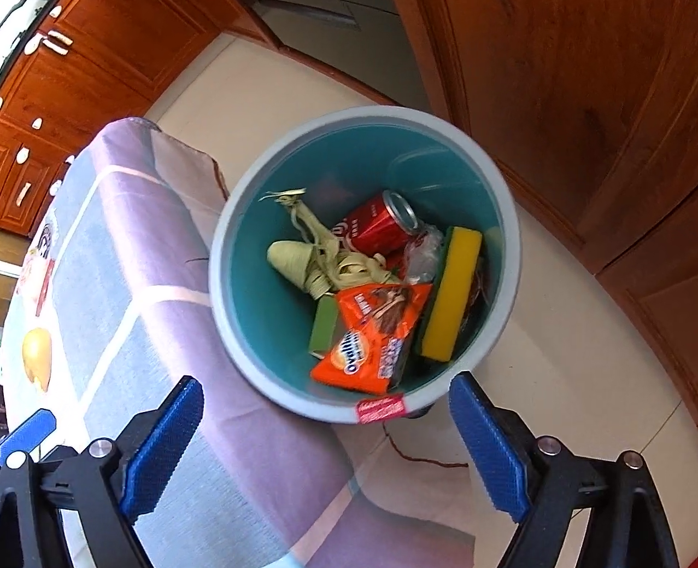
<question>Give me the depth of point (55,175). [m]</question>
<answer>0.950 m</answer>
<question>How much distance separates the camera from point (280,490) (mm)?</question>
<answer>179 mm</answer>
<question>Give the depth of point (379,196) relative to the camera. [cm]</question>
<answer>32.8 cm</answer>
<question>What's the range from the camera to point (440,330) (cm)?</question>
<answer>26.3 cm</answer>
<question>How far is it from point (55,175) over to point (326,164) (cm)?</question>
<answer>141.1 cm</answer>
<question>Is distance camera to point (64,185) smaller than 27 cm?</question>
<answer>Nope</answer>
